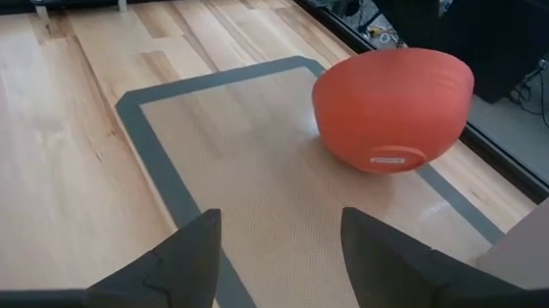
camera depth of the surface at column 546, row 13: 206 cm.
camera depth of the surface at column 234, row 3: 58 cm.
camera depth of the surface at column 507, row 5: 215 cm.
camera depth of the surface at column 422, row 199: 37 cm.
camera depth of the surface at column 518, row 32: 217 cm.
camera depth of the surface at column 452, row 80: 28 cm.
